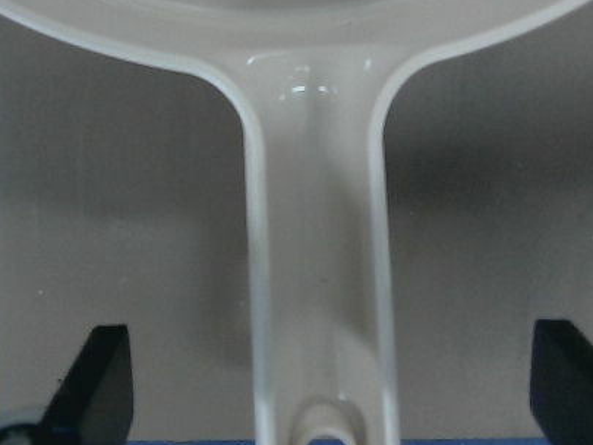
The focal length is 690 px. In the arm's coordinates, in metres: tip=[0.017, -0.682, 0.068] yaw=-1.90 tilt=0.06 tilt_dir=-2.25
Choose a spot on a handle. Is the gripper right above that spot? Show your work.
Handle: pixel (316, 195)
Going straight down, the gripper lands at: (330, 334)
Error right in the picture ≈ -0.003 m
Error up in the picture ≈ 0.033 m
Picture right, in the arm's axes = (cos(yaw), sin(yaw)) = (cos(-1.90), sin(-1.90)) = (-0.323, -0.946)
Picture up, in the arm's axes = (-sin(yaw), cos(yaw)) = (0.946, -0.323)
Move = error right × picture right + error up × picture up = -0.003 × (-0.323, -0.946) + 0.033 × (0.946, -0.323) = (0.032, -0.008) m
Target = tip + move = (0.017, -0.682) + (0.032, -0.008) = (0.049, -0.690) m
Distance to move = √(0.032² + (-0.008)²) = 0.033 m
Lined up (within 0.02 m)? 0.033 ≥ 0.02, so no
